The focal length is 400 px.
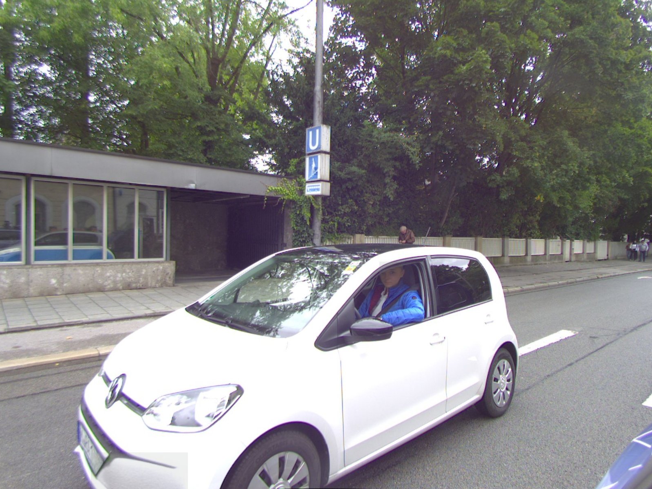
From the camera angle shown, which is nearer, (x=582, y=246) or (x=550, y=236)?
(x=550, y=236)

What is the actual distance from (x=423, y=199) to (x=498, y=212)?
730 cm

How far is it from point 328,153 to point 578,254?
2453 centimetres

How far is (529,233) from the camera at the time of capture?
23287 mm

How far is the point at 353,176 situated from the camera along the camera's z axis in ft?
42.7

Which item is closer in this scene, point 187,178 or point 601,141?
point 187,178

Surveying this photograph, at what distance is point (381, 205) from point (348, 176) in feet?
6.83

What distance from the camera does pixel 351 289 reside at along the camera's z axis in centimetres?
436

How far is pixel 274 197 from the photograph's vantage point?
40.8 ft

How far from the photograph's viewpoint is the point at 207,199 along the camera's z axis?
13.7 m

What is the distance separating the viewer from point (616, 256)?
34210 mm

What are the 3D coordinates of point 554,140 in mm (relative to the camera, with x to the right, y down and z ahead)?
(8232, -3601, 14650)

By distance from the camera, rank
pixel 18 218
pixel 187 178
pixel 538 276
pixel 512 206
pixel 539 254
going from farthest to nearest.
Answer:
pixel 539 254, pixel 512 206, pixel 538 276, pixel 187 178, pixel 18 218

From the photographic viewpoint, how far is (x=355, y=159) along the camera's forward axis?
13163 millimetres

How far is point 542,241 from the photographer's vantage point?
80.5ft

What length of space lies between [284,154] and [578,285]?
11.2m

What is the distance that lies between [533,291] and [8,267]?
13732 millimetres

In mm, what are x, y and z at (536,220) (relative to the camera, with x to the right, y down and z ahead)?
(12200, -1356, 23525)

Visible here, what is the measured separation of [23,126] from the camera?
11.0 meters

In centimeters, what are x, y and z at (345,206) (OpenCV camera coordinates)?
(64, -121, 1340)

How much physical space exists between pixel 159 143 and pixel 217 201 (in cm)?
324

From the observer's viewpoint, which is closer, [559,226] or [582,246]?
[559,226]

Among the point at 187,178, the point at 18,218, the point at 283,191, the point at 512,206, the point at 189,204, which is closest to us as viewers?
the point at 18,218
